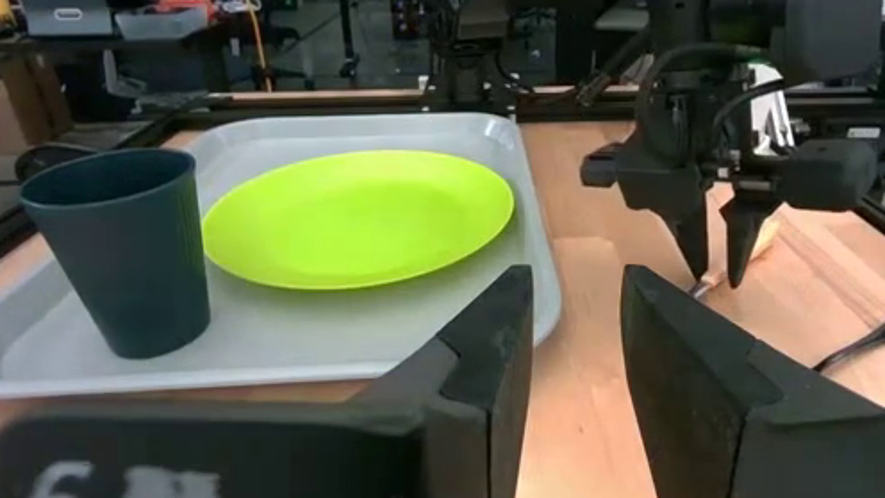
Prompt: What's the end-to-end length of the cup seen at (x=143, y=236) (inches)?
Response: It measures roughly 4.7in.

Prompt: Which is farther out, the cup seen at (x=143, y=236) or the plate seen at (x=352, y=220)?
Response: My answer is the plate.

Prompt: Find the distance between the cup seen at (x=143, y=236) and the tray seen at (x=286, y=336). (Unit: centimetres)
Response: Just about 10.0cm.

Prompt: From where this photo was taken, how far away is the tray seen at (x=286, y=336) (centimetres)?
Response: Around 35.4cm.

